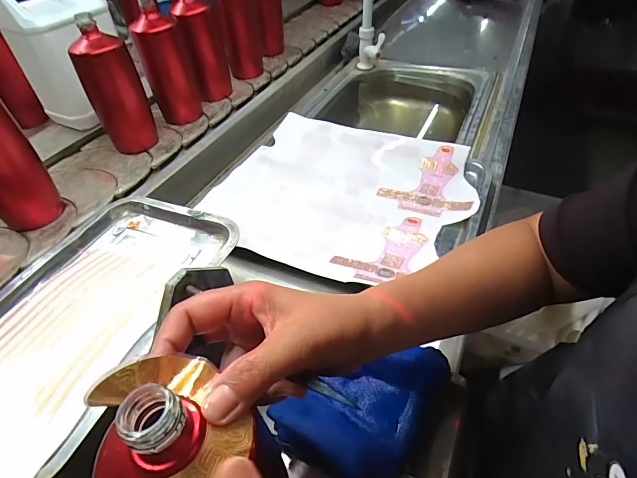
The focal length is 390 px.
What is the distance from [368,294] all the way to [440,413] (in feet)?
0.47

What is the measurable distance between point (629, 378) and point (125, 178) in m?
0.66

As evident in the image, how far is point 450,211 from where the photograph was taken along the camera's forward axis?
532 millimetres

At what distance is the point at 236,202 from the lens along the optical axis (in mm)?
599

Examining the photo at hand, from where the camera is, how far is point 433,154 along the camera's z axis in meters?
0.61

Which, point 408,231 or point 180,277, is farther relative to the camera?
point 408,231

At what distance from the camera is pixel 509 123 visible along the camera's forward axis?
2.315 ft

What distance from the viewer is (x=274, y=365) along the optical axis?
0.20m

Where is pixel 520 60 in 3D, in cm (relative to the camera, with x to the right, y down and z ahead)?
(49.3, -43.6, 93.0)

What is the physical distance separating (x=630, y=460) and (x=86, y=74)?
757 mm

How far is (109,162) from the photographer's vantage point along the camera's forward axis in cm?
67.8

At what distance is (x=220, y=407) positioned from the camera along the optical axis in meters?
0.19

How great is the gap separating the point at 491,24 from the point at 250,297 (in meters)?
1.36

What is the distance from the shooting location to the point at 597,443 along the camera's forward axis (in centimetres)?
20.8

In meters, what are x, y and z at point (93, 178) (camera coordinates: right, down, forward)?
(-0.365, -0.100, 0.644)

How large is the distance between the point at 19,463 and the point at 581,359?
40.7 cm

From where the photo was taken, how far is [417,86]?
0.93 meters

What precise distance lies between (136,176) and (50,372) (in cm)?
35.1

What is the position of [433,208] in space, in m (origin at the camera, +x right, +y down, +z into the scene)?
(0.163, -0.043, 0.545)

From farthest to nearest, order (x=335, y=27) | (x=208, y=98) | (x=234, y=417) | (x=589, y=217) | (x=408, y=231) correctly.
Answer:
(x=335, y=27) > (x=208, y=98) > (x=408, y=231) > (x=589, y=217) > (x=234, y=417)

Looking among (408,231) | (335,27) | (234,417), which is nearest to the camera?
(234,417)

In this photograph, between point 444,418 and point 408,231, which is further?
point 408,231

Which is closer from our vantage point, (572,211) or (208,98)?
(572,211)
